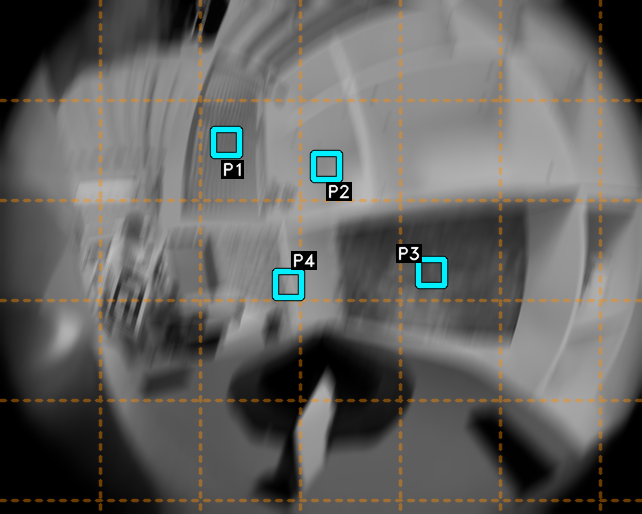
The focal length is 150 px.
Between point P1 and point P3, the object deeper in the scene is point P3.
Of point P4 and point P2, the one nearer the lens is point P4.
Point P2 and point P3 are 58.8 cm apart.
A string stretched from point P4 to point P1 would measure 43.6 cm.
